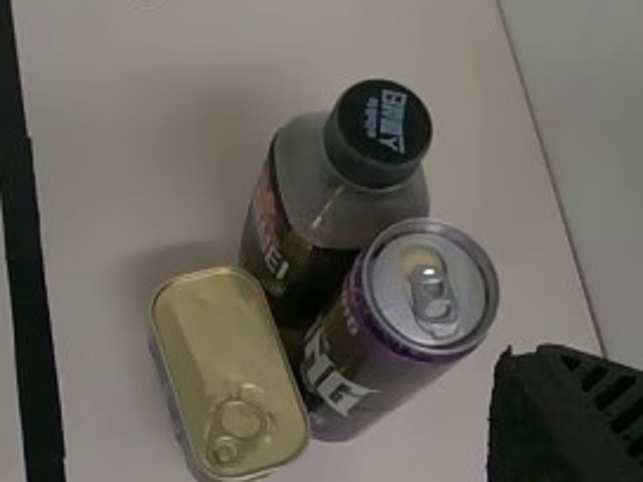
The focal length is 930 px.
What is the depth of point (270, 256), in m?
0.42
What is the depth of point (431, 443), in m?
0.49
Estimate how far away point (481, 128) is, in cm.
56.5
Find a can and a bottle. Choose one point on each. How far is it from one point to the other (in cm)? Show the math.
Can: at (412, 310), depth ≈ 34.8 cm
Bottle: at (343, 176), depth ≈ 36.5 cm
Offset across the image ≈ 5.8 cm
Depth offset = 36.5 - 34.8 = 1.7 cm
Total distance = sqrt(offset across the image^2 + depth offset^2) = sqrt(5.8^2 + 1.7^2) = 6.0 cm
